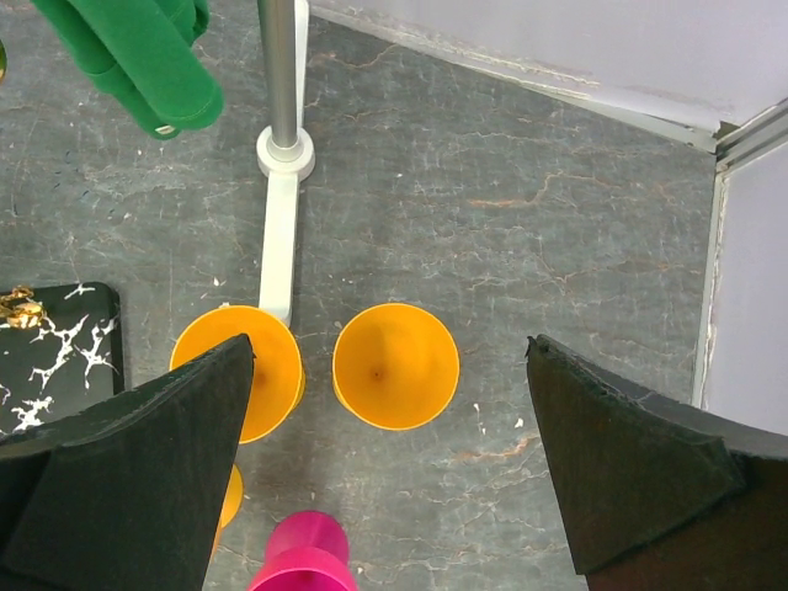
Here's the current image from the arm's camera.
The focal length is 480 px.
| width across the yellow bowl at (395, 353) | 8 cm |
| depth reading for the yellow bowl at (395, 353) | 40 cm |
